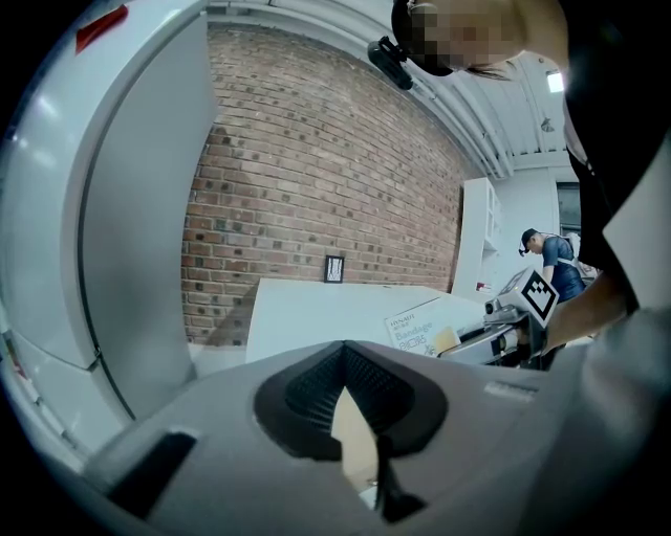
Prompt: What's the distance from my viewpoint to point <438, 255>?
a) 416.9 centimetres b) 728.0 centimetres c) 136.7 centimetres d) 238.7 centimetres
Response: c)

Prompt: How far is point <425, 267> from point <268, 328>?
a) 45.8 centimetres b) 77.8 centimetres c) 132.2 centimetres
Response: c)

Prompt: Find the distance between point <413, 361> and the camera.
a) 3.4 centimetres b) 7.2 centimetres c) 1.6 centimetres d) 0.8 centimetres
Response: b)

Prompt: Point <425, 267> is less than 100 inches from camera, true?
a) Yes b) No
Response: a)

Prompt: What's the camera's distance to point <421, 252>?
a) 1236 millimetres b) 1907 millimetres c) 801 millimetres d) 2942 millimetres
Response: a)

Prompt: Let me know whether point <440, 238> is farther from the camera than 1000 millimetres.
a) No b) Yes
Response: b)

